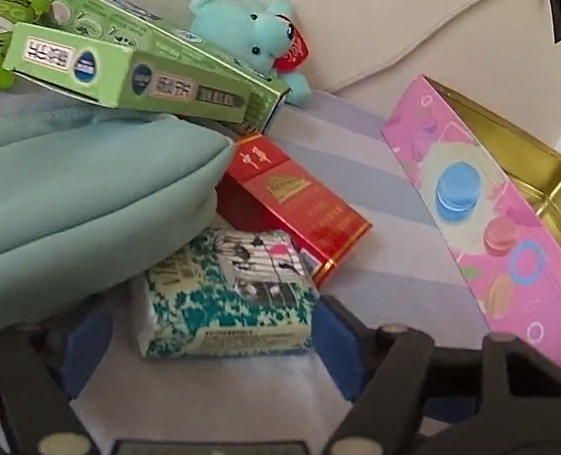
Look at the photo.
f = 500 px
I'm wondering how far the bed at x=408, y=293 is from the tissue pack at x=229, y=293. I need it in mm. Roughly is fine. Leave out the unit.
140
depth of the spot at pixel x=324, y=111
I need it in mm. Roughly is fine. Leave out the unit.
442
the camera and the tissue pack at x=229, y=293 more than 80 millimeters apart? True or false?
True.
Can you tell how much farther the camera is from the spot at pixel x=196, y=13 than from the spot at pixel x=517, y=268? I need it in mm. Roughly is fine. Leave out the unit.
55
Straight-line distance, the spot at pixel x=517, y=268 to the spot at pixel x=486, y=103? I need it in mm. Roughly is fine. Leave out the unit.
348
